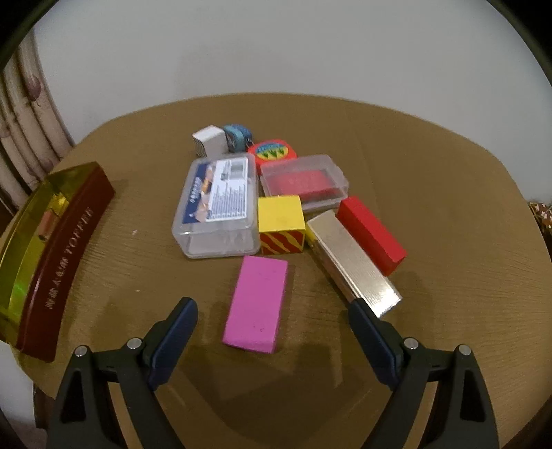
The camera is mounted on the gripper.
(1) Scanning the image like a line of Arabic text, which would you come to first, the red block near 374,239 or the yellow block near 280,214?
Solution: The red block
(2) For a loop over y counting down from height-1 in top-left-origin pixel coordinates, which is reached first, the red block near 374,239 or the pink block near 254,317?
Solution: The pink block
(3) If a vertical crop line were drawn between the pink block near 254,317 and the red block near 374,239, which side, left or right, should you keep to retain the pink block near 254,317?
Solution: Left
